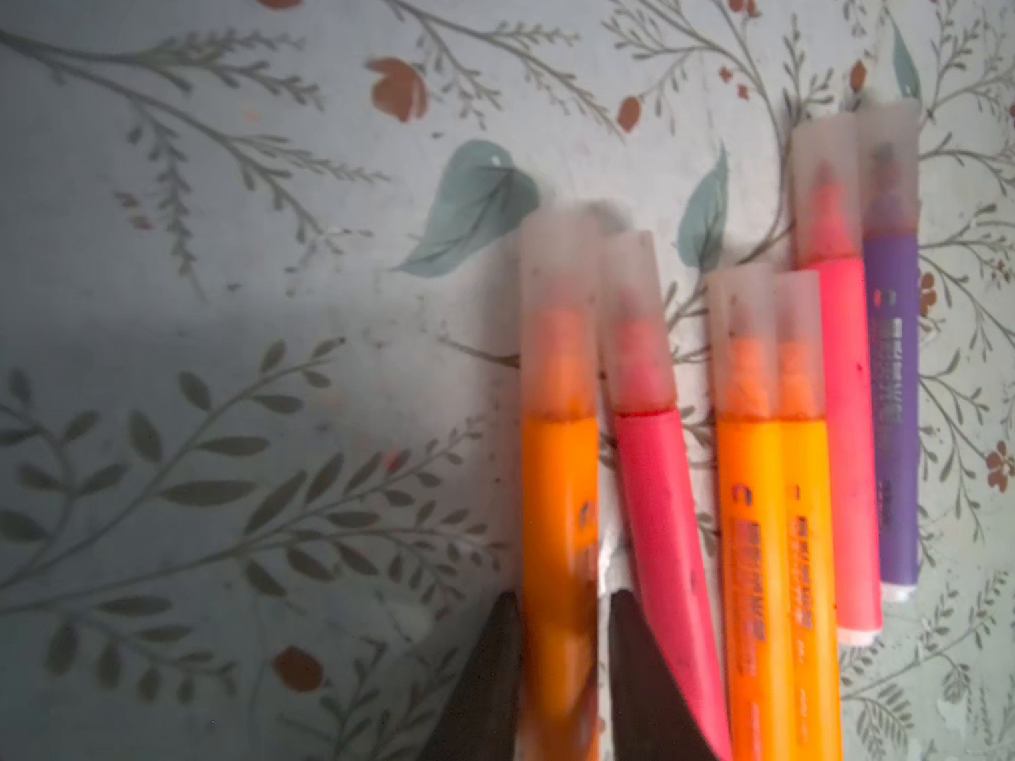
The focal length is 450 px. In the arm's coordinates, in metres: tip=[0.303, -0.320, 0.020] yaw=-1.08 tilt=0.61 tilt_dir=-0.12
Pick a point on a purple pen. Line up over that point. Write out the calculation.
Purple pen: at (893, 389)
Going straight down, the gripper lands at: (559, 621)
Offset right in the picture ≈ 0.099 m
Offset up in the picture ≈ 0.043 m
Picture right, in the arm's axes = (cos(yaw), sin(yaw)) = (cos(-1.08), sin(-1.08)) = (0.471, -0.882)
Picture up, in the arm's axes = (-sin(yaw), cos(yaw)) = (0.882, 0.471)
Move = offset right × picture right + offset up × picture up = 0.099 × (0.471, -0.882) + 0.043 × (0.882, 0.471) = (0.085, -0.067) m
New position = tip + move = (0.303, -0.320) + (0.085, -0.067) = (0.388, -0.387) m
Distance to move = √(0.085² + (-0.067)²) = 0.108 m
Lined up already (within 0.02 m)? 0.108 ≥ 0.02, so no
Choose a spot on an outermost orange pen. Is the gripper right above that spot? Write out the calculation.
Outermost orange pen: at (558, 515)
Going straight down, the gripper lands at: (559, 621)
Offset right in the picture ≈ -0.004 m
Offset up in the picture ≈ 0.022 m
Picture right, in the arm's axes = (cos(yaw), sin(yaw)) = (cos(-1.08), sin(-1.08)) = (0.471, -0.882)
Picture up, in the arm's axes = (-sin(yaw), cos(yaw)) = (0.882, 0.471)
Move = offset right × picture right + offset up × picture up = -0.004 × (0.471, -0.882) + 0.022 × (0.882, 0.471) = (0.018, 0.014) m
New position = tip + move = (0.303, -0.320) + (0.018, 0.014) = (0.321, -0.306) m
Distance to move = √(0.018² + 0.014²) = 0.023 m
Lined up (within 0.02 m)? 0.023 ≥ 0.02, so no
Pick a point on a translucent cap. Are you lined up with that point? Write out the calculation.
Translucent cap: at (823, 189)
Going straight down, the gripper lands at: (559, 621)
Offset right in the picture ≈ 0.072 m
Offset up in the picture ≈ 0.093 m
Picture right, in the arm's axes = (cos(yaw), sin(yaw)) = (cos(-1.08), sin(-1.08)) = (0.471, -0.882)
Picture up, in the arm's axes = (-sin(yaw), cos(yaw)) = (0.882, 0.471)
Move = offset right × picture right + offset up × picture up = 0.072 × (0.471, -0.882) + 0.093 × (0.882, 0.471) = (0.116, -0.020) m
New position = tip + move = (0.303, -0.320) + (0.116, -0.020) = (0.419, -0.340) m
Distance to move = √(0.116² + (-0.020)²) = 0.118 m
Lined up (within 0.02 m)? 0.118 ≥ 0.02, so no
